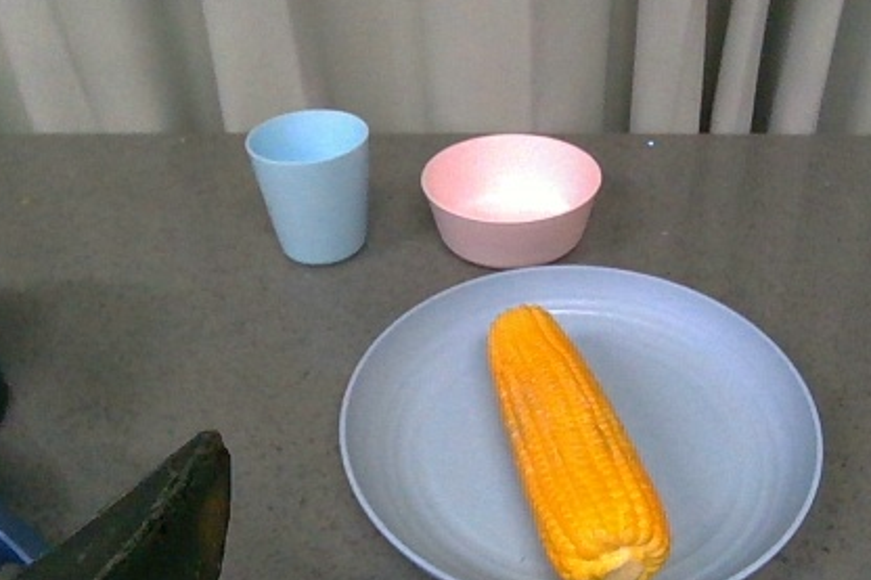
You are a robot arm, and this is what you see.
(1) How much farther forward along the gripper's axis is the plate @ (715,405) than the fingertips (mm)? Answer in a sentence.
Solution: Depth-wise, along the approach, the plate @ (715,405) lies in front of the fingers by 261 mm.
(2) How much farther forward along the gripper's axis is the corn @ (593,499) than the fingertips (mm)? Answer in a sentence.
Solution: Depth-wise, along the approach, the corn @ (593,499) lies in front of the fingers by 167 mm.
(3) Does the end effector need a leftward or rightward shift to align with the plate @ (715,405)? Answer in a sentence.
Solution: Relative to the gripper, the plate @ (715,405) is on the right.
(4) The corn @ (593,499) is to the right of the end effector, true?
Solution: yep
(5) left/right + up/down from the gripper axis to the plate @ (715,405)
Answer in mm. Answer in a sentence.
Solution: The alignment correction needed for the plate @ (715,405) in the tool frame is 101 mm to the right and 210 mm down.
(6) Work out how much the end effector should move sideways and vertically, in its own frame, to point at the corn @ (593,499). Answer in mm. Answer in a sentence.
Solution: The sideways and vertical offset from the gripper's axis to the corn @ (593,499) is 28 mm to the right and 181 mm down.
